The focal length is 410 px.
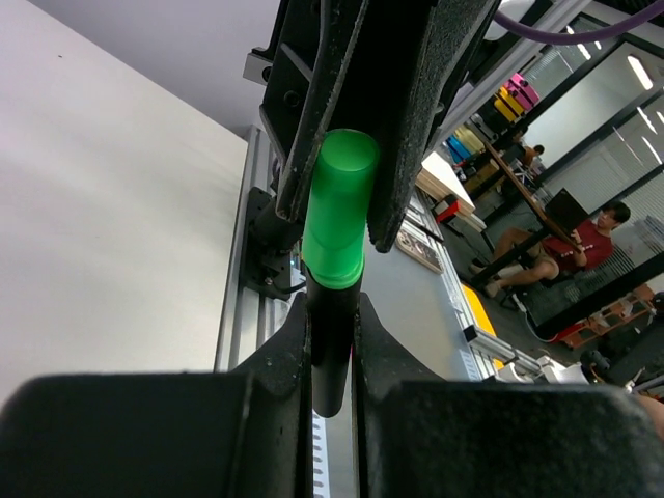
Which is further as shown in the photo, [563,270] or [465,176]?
[465,176]

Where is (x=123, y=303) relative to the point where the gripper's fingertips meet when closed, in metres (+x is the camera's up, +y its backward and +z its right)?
(-0.029, -0.216, -0.192)

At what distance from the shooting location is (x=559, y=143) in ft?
14.316

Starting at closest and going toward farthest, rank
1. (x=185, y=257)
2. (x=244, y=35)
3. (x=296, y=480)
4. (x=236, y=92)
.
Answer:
(x=296, y=480), (x=185, y=257), (x=244, y=35), (x=236, y=92)

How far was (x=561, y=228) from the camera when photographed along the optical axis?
3093mm

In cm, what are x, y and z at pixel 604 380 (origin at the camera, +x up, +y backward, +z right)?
(-27.5, -85.4, 56.5)

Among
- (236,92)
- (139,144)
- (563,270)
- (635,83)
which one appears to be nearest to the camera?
(139,144)

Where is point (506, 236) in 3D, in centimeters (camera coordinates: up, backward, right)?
(13.1, -372.0, 154.7)

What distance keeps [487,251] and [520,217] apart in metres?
0.491

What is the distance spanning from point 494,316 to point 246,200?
317.3cm

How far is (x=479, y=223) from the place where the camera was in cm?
142.0

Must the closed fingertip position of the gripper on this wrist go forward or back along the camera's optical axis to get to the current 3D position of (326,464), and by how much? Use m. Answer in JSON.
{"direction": "forward", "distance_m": 0.250}

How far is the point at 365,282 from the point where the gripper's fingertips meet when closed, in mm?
533

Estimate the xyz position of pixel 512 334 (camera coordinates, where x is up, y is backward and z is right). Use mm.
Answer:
(-702, -3375, 1449)

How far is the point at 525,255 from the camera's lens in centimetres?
358.4

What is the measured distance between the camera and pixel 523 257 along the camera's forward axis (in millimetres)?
3607

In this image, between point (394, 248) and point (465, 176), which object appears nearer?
point (394, 248)

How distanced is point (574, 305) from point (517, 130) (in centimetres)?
192.8

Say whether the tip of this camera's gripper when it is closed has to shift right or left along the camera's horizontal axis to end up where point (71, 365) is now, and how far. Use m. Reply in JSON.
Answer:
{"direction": "left", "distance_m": 0.200}

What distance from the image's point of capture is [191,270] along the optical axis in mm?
444

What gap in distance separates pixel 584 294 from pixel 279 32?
452.8cm

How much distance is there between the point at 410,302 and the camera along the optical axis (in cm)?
74.4

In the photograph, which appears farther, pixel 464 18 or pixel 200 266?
pixel 200 266

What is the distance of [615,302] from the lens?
152.77 inches

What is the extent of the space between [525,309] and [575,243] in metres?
1.036

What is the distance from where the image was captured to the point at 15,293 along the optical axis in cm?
31.0

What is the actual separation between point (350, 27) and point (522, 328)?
4.011 meters
